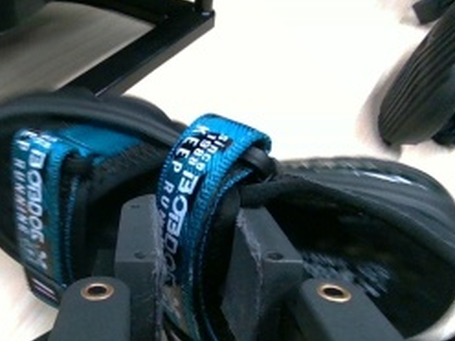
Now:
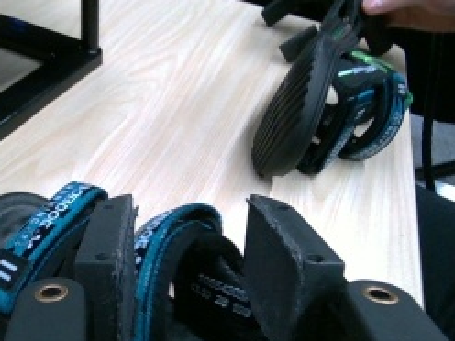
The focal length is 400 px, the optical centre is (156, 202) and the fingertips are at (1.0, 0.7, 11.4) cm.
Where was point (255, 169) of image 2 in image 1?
[382, 137]
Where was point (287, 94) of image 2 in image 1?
[432, 50]
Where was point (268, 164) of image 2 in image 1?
[400, 130]
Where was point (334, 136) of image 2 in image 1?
out of view
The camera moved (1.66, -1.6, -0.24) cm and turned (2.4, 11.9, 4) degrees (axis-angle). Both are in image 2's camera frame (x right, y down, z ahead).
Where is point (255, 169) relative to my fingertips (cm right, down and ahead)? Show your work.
Same point in image 1: (382, 137)
Lens distortion: small
Without the rotation = (382, 137) rotated by (-2.4, -11.9, -4) degrees = (278, 148)
Disparity in x = 278 - 255 = 23 px
Pixels from centre = 278 - 156 = 122 px
Depth = (focal length · move right - pixels from centre · move ahead) / disparity = (400 · 1.66 - 122 · (-0.24)) / 23 = (664 - (-29.28)) / 23 = 693.28 / 23 = 30.1 cm
Right of the camera = (x - centre x) · depth / focal length = (255 - 156) · 30.1 / 400 = 7.4 cm
Down from the camera = (y - centre y) · depth / focal length = (169 - 202) · 30.1 / 400 = -2.5 cm
From the fingertips = (right, down, depth) - fingertips = (7.4, -2.5, 30.1) - (1.0, 0.7, 11.4) = (6.4, -3.2, 18.7) cm
Would the fingertips close on that exact spot? no
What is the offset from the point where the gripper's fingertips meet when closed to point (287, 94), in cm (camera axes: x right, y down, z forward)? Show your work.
Same point in image 1: (432, 50)
Lens distortion: small, but the point shifts too little to triangulate reliably
Estimated depth ≈ 26.9 cm
Right of the camera = (x - centre x) · depth / focal length = (287 - 156) · 26.9 / 400 = 8.8 cm
Down from the camera = (y - centre y) · depth / focal length = (94 - 202) · 26.9 / 400 = -7.3 cm
From the fingertips = (right, down, depth) - fingertips = (8.8, -7.3, 26.9) - (1.0, 0.7, 11.4) = (7.8, -8.0, 15.5) cm
Would the fingertips close on that exact spot? no
